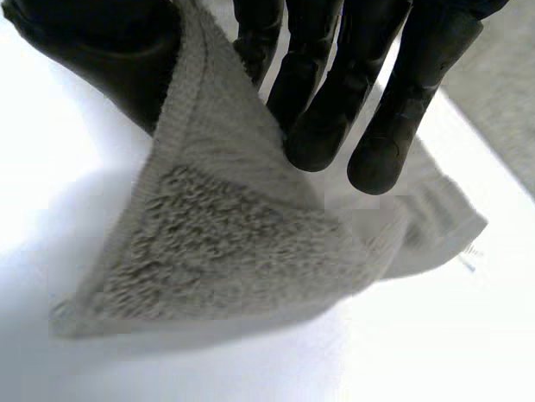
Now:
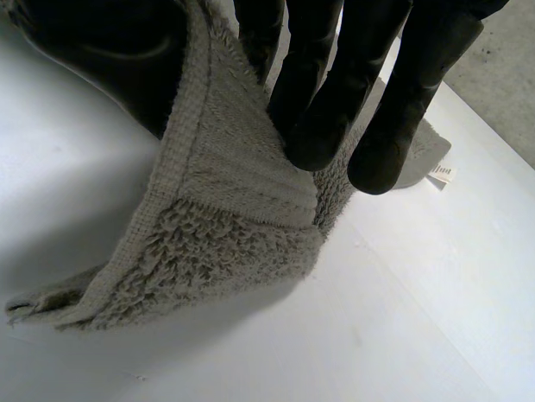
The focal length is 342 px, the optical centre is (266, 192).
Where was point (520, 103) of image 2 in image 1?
out of view
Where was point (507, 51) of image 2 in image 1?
out of view
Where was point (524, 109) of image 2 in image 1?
out of view
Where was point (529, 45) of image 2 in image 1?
out of view
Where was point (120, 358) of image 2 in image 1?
out of view
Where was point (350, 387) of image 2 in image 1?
out of view
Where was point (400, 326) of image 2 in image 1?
out of view
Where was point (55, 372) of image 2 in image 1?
out of view
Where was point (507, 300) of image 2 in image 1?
out of view
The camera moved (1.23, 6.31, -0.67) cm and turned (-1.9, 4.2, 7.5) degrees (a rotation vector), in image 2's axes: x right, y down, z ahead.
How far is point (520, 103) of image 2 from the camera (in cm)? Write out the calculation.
In image 1: out of view, so can't triangulate
Estimated depth ≈ 56.7 cm
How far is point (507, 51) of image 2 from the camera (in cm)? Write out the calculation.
In image 1: out of view, so can't triangulate
Estimated depth ≈ 55.7 cm
